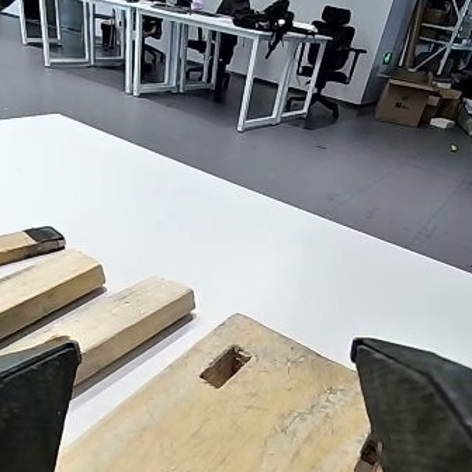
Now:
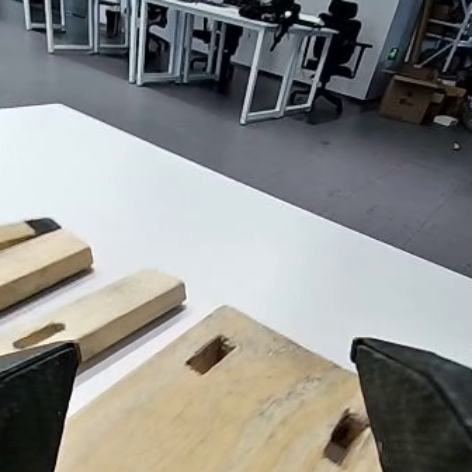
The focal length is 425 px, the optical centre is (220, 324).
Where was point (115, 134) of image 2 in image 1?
[115, 141]
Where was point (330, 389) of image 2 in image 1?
[356, 401]
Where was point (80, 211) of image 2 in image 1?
[86, 223]
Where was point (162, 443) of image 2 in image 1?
[179, 465]
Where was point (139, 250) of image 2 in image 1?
[144, 258]
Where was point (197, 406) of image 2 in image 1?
[215, 423]
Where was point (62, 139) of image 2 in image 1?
[61, 148]
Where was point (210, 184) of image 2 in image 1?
[213, 189]
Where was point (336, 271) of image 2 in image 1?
[349, 275]
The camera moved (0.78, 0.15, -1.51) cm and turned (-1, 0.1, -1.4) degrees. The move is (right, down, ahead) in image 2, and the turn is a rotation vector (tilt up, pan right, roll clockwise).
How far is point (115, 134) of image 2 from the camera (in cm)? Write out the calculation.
Same point in image 1: (115, 141)
Lens distortion: small
Without the rotation = (115, 141) rotated by (1, -0.1, 1.4) degrees = (118, 130)
Shift in y = 130 - 134 = -4 px, too small to triangulate
Depth by eye: about 62.1 cm
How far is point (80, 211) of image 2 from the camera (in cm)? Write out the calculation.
Same point in image 1: (86, 223)
Lens distortion: small
Without the rotation = (86, 223) rotated by (1, -0.1, 1.4) degrees = (87, 212)
Shift in x = 87 - 80 = 7 px, too small to triangulate
Depth by eye: about 42.1 cm
